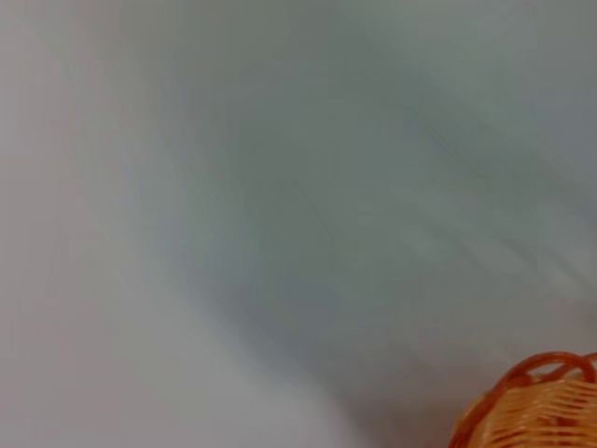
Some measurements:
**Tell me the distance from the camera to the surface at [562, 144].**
28.7 centimetres

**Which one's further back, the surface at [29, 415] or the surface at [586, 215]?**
The surface at [586, 215]

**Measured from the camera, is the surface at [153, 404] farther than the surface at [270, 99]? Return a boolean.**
False

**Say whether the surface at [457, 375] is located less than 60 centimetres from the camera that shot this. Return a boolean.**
True

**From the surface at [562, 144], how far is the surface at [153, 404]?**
22.9 centimetres

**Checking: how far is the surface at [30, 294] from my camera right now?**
22.1 centimetres

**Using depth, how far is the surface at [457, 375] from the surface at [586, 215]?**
10.6 centimetres

